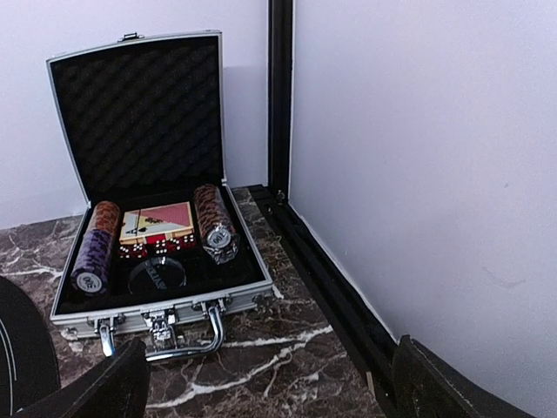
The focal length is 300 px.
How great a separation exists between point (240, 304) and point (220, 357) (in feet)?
0.166

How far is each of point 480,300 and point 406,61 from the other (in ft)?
0.610

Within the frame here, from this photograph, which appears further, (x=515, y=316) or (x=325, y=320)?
(x=325, y=320)

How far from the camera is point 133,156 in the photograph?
13.53 inches

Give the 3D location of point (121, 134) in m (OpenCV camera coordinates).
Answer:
(-0.180, -0.090, 0.322)

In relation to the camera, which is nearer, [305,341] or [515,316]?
[515,316]

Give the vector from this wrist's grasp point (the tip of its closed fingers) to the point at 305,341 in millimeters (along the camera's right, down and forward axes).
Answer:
(30, 60, 141)

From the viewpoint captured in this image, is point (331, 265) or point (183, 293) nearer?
point (183, 293)

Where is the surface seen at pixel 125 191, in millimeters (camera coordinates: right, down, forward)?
(-193, -24, 366)

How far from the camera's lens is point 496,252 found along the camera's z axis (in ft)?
0.500

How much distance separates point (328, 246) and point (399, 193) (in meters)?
0.157

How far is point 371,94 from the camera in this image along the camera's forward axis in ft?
0.817

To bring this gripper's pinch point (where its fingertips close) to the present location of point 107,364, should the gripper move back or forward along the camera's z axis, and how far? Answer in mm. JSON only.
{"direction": "back", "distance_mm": 22}

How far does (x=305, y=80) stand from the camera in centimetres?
36.6

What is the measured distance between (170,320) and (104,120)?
9.46 inches

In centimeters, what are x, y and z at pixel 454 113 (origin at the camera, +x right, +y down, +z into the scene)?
(12.5, -6.5, 16.8)

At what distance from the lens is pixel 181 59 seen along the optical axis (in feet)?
0.971

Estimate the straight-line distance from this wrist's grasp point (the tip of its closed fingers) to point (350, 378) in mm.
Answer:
148

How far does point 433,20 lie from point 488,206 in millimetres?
134

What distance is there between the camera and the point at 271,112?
43.1cm

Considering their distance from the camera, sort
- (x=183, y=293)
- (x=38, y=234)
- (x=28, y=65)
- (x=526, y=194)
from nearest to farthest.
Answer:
(x=526, y=194) < (x=183, y=293) < (x=28, y=65) < (x=38, y=234)

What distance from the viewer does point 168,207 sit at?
36.2 centimetres

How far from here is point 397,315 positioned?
25.7cm

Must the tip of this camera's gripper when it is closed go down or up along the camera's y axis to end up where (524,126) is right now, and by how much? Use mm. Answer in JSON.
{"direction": "up", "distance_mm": 98}

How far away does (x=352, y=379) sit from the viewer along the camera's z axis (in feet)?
0.659

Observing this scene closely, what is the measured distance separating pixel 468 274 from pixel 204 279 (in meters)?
0.231

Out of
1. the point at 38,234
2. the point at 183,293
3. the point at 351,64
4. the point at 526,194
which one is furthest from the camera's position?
the point at 38,234
